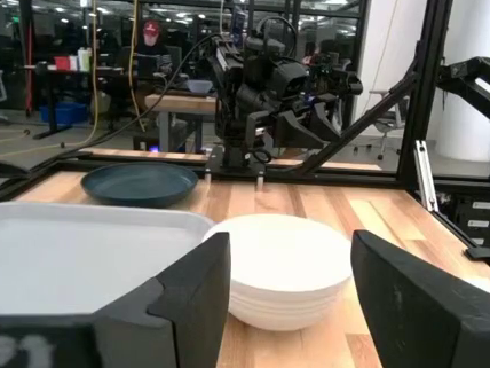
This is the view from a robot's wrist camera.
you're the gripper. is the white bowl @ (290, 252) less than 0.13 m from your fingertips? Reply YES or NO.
NO.

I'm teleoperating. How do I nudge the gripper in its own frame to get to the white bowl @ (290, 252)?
Right 0.021 m; down 0.156 m; forward 0.262 m.

